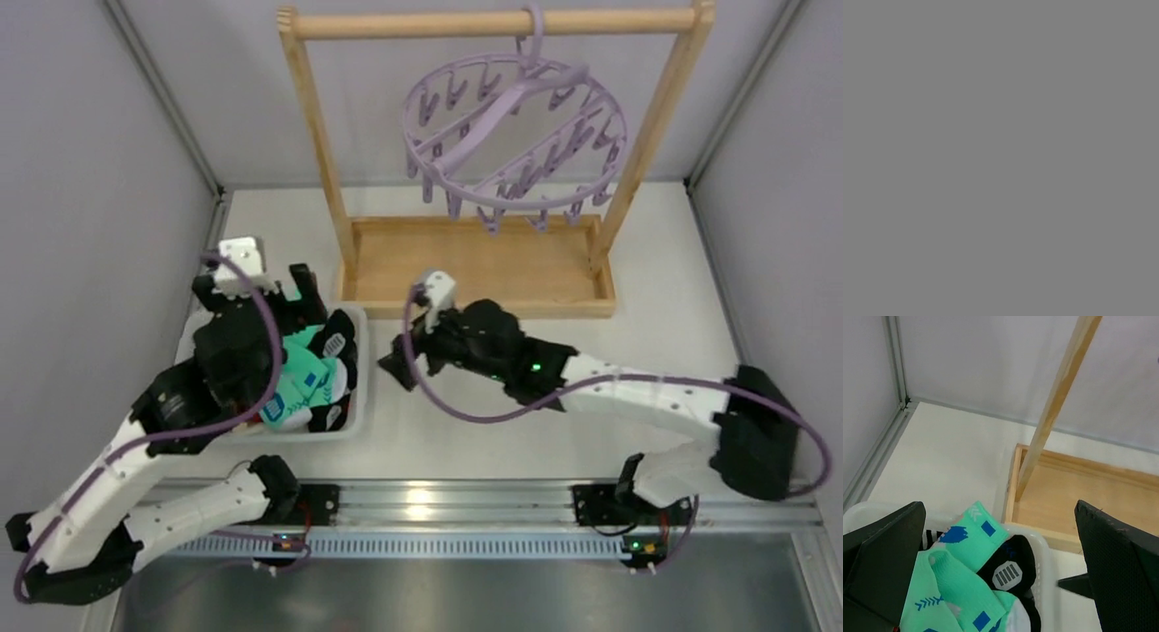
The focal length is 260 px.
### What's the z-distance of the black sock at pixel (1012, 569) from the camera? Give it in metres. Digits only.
0.422

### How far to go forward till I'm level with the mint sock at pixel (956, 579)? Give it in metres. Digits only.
0.046

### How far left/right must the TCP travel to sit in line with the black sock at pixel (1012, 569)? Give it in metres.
0.026 to the right

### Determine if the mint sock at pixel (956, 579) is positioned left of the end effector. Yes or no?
yes

